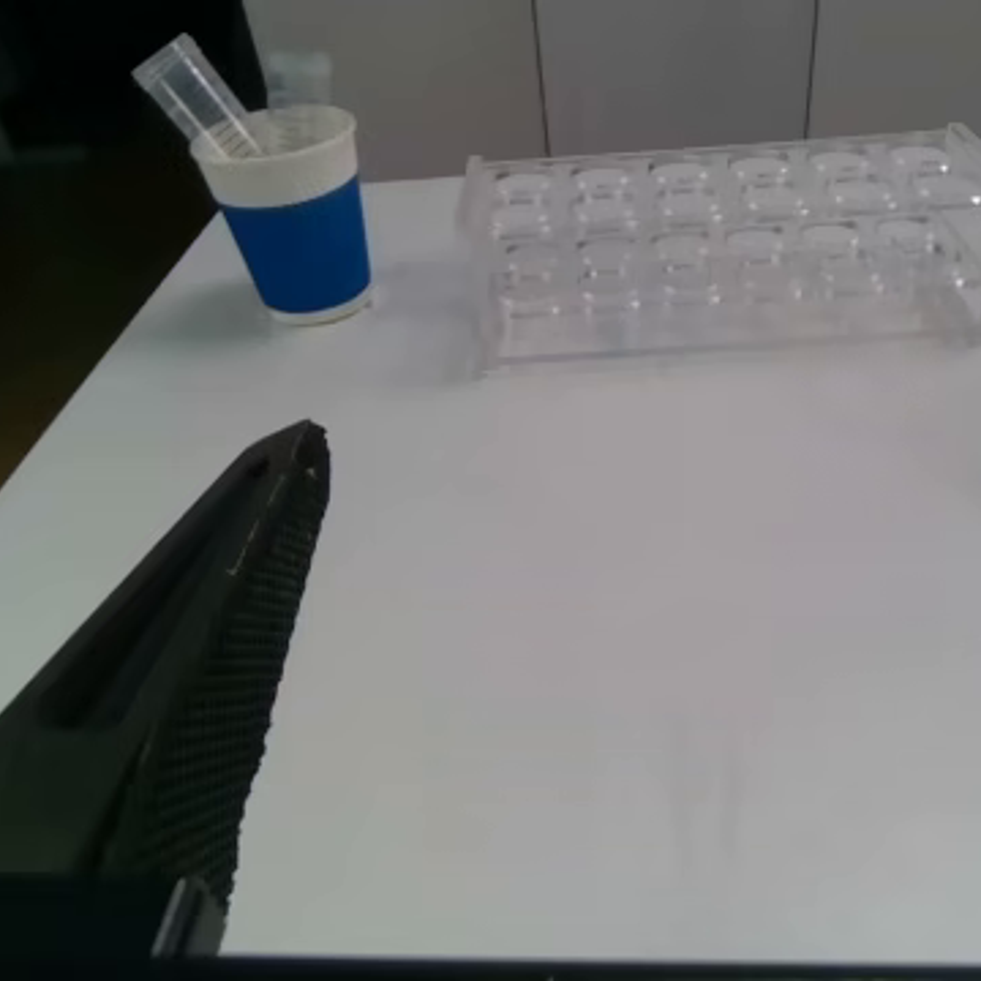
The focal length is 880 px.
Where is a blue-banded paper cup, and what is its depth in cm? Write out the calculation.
Pixel: (284, 192)
Opposite edges: (278, 154), (325, 320)
Span in the image = √((325 − 278)² + (320 − 154)²) = 173 px
Real span ≈ 8.6 cm
Distance = focal length × real span / span in the image = 880 × 8.6 / 173 = 43.7 cm
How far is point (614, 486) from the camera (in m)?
0.35
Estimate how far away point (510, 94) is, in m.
1.30
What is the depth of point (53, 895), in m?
0.06
